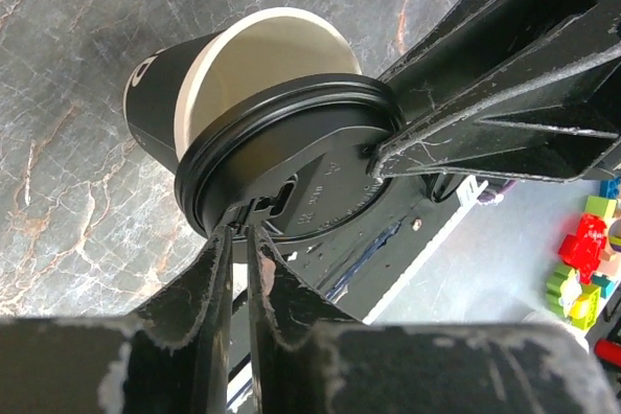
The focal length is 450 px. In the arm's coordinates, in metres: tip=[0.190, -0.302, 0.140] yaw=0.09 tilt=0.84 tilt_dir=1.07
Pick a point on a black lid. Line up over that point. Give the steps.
Black lid: pixel (296, 180)
Spot straight below the gripper: (118, 172)
Gap right in the picture ≈ 0.019 m
Gap up in the picture ≈ 0.017 m
Picture right, in the arm's axes = (cos(yaw), sin(yaw)) = (cos(0.09), sin(0.09)) = (0.996, 0.090)
Picture up, in the arm's axes = (-sin(yaw), cos(yaw)) = (-0.090, 0.996)
Move = gap right × picture right + gap up × picture up = 0.019 × (0.996, 0.090) + 0.017 × (-0.090, 0.996) = (0.017, 0.019) m
New position = tip + move = (0.190, -0.302) + (0.017, 0.019) = (0.207, -0.283) m
Distance to move = √(0.017² + 0.019²) = 0.025 m
Lined up already (within 0.02 m)? 0.025 ≥ 0.02, so no
